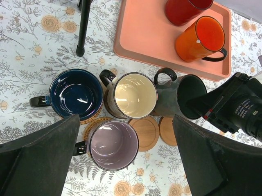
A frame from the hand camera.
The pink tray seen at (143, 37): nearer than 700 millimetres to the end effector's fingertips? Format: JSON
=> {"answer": true}
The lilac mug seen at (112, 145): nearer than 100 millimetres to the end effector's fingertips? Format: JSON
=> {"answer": false}
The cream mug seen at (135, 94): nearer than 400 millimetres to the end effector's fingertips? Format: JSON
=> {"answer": true}
